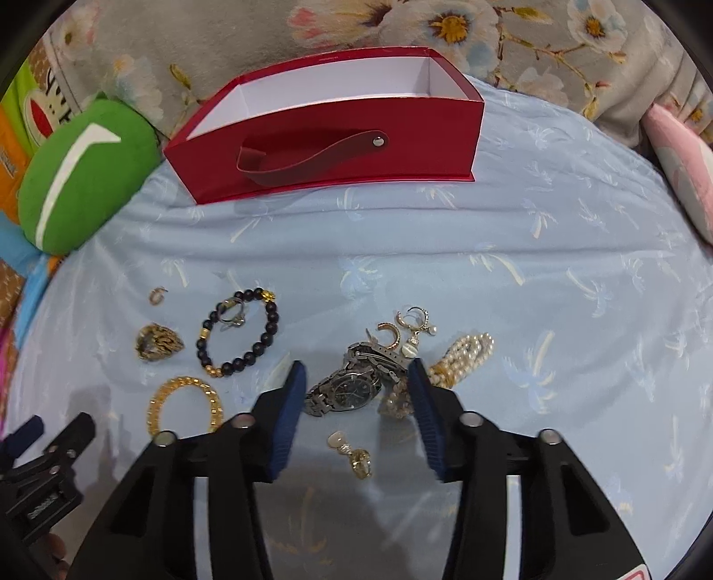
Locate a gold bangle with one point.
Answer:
(185, 406)

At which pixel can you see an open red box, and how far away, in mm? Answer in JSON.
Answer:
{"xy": [330, 134], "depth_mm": 213}

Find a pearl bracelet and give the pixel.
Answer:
(468, 353)

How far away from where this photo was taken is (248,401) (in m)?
0.143

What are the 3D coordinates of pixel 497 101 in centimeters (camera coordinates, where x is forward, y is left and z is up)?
(31.5, -22.3, 31.8)

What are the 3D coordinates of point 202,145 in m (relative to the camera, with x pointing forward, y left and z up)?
(0.211, 0.154, 0.153)

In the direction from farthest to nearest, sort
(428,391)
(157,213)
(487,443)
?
(157,213) > (428,391) > (487,443)

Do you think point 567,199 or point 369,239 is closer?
point 369,239

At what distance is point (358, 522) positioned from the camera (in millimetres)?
102

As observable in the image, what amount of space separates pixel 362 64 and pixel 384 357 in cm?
43.2

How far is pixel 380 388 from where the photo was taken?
138mm

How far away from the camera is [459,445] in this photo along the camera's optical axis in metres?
0.069

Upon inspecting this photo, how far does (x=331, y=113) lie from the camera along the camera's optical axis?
0.194m

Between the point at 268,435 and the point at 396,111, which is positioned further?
the point at 396,111

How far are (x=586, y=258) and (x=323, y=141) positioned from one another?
0.845 ft

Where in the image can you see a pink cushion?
(682, 165)

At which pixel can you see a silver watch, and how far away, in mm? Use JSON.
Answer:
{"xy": [352, 388], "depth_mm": 132}

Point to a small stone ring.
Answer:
[352, 451]

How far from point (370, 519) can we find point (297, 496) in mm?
39

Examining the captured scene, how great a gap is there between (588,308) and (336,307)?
0.607ft

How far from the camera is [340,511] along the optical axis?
4.16 inches

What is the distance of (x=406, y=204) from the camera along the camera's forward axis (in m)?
0.230

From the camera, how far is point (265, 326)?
16.7 centimetres
